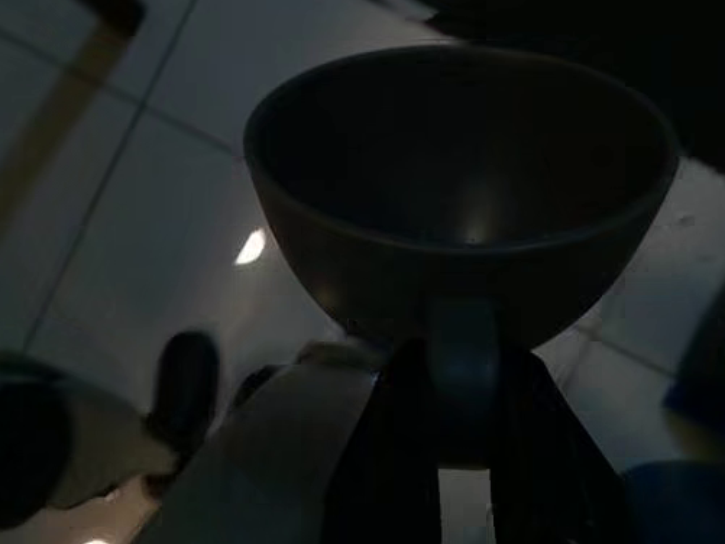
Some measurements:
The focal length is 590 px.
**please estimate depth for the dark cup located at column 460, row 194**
approx. 182 millimetres

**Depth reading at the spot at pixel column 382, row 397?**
approx. 86 millimetres

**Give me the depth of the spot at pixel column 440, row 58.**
approx. 168 millimetres

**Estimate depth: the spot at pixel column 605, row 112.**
approx. 144 millimetres

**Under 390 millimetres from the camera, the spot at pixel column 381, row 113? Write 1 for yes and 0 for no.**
1

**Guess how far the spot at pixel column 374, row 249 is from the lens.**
approx. 100 millimetres

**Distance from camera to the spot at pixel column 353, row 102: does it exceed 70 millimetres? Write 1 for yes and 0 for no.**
1

